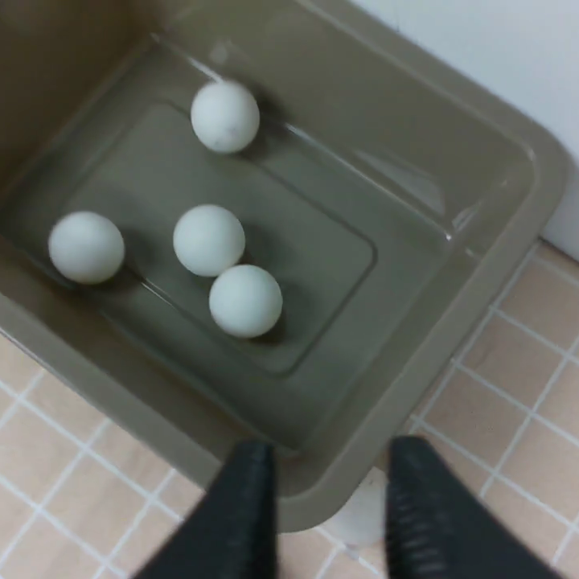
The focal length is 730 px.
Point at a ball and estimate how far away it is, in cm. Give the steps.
Position in the image: (85, 240)
Endpoints: (51, 230), (121, 265)
Size in the image = sqrt((121 - 51)**2 + (265 - 230)**2) = 78 px
True size ~ 4.1 cm
Depth = focal length * true size / size in the image = 730 * 4.1 / 78 = 38.4 cm
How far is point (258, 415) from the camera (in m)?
0.401
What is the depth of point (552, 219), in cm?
40.7
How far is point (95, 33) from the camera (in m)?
0.433
